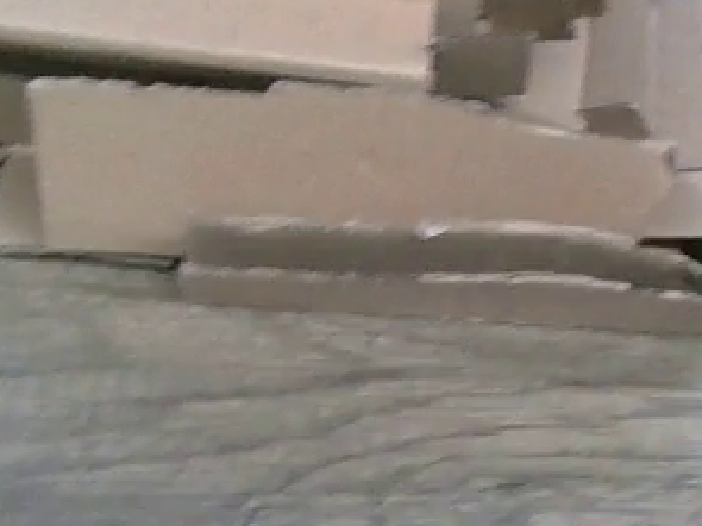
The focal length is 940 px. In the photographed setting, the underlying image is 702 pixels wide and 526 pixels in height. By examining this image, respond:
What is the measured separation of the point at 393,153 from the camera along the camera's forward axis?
257 millimetres

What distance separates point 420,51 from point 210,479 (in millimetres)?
128

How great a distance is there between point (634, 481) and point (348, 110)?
137mm

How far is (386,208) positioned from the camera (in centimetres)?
26.7

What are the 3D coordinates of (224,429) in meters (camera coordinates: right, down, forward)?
(-0.036, 0.047, 0.263)

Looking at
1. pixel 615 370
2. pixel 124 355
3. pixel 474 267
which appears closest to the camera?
pixel 474 267

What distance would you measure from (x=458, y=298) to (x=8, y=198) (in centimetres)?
14.2

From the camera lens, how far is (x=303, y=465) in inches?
10.18

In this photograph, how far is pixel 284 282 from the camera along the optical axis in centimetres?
27.9

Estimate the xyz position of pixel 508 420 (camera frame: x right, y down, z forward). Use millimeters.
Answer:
(48, 48, 281)

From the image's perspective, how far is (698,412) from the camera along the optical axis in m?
0.29

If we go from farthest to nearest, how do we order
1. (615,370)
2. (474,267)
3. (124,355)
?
(615,370), (124,355), (474,267)

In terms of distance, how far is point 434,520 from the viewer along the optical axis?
252 millimetres

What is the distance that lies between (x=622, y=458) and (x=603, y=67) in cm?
16.7

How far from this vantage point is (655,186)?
269mm

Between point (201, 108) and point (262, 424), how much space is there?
0.09 meters

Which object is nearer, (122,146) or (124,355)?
(122,146)

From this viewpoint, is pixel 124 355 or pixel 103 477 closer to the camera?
pixel 103 477

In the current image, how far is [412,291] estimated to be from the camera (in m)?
0.28

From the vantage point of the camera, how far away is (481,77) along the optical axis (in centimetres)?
27.0

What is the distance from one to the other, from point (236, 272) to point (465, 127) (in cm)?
7.9

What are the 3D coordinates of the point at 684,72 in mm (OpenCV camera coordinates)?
(134, -76, 379)

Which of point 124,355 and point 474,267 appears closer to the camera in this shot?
point 474,267
